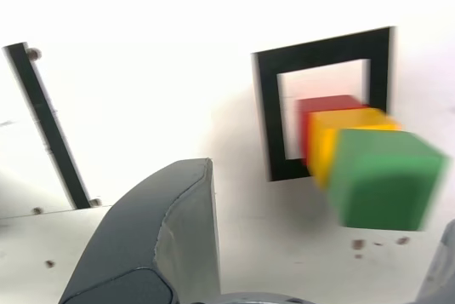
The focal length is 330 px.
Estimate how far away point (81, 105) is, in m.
0.276
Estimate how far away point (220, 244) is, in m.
0.328
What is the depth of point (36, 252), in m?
0.355
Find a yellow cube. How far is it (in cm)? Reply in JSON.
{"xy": [327, 123], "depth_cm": 19.2}
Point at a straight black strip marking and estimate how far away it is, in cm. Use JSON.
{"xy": [28, 77], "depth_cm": 26.9}
